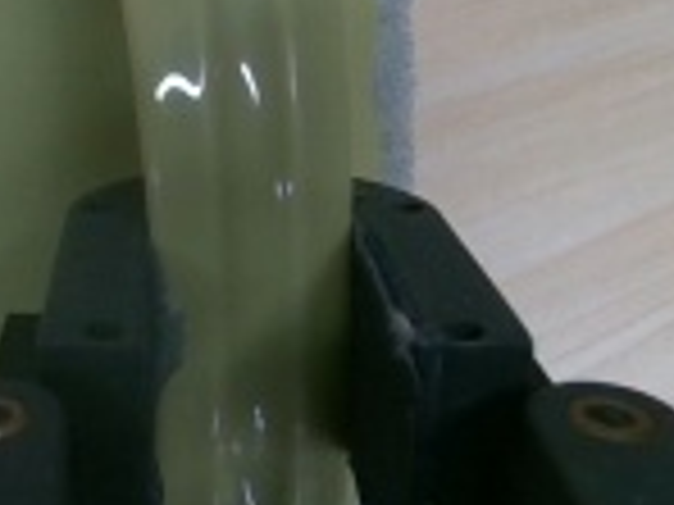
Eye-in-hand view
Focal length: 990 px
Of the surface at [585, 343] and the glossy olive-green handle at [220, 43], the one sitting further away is the surface at [585, 343].
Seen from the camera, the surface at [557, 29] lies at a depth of 0.217 metres.
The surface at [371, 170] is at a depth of 0.108 metres.
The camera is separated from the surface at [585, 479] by 0.070 metres.
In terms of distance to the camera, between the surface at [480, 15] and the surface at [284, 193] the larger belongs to the surface at [480, 15].
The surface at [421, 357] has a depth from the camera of 0.079 metres.
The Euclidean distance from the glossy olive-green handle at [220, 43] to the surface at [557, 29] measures 0.143 metres.
